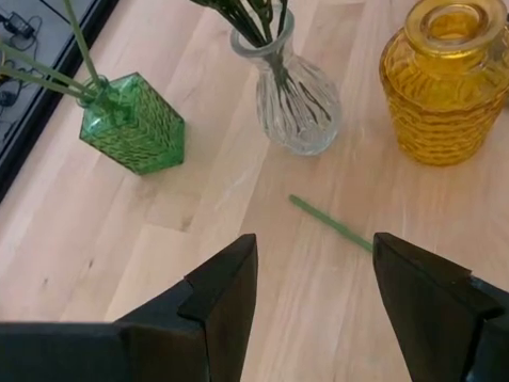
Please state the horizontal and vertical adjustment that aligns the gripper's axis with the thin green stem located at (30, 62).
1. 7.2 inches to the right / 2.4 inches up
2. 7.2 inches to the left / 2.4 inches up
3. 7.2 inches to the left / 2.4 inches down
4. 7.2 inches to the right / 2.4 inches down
2. 7.2 inches to the left / 2.4 inches up
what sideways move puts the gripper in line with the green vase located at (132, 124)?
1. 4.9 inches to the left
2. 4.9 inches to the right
1. 4.9 inches to the left
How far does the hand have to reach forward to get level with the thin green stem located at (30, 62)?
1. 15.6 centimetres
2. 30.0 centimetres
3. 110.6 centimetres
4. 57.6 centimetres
1. 15.6 centimetres
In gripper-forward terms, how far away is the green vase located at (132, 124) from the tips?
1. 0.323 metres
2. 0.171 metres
2. 0.171 metres
